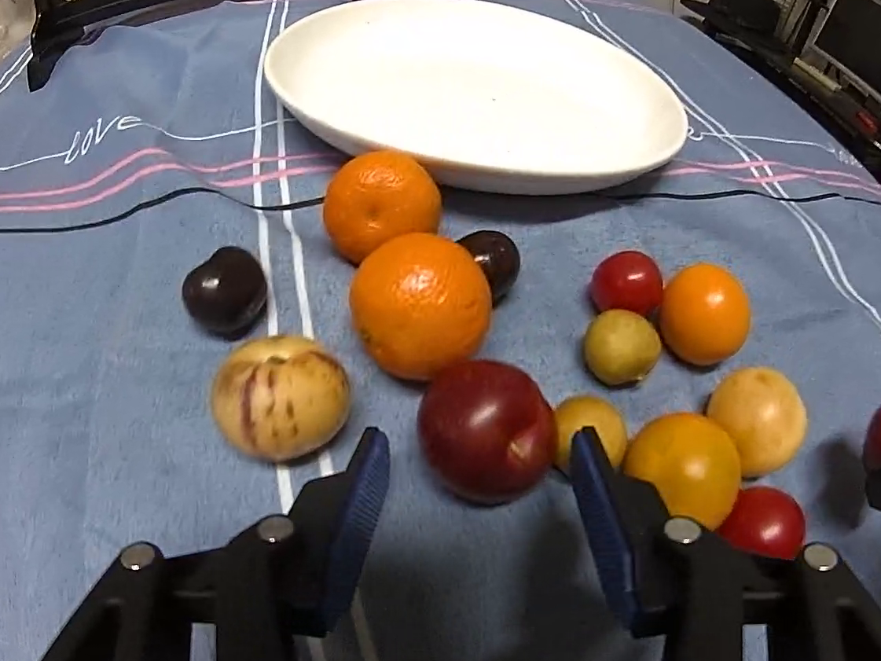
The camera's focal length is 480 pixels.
Ranking the white plate and the dark red apple seen at (486, 424) by distance from the camera, which comes out farther?
Options: the dark red apple | the white plate
the white plate
Can I get the width of the dark red apple seen at (486, 424)?
Options: 3 cm | 15 cm | 7 cm
3 cm
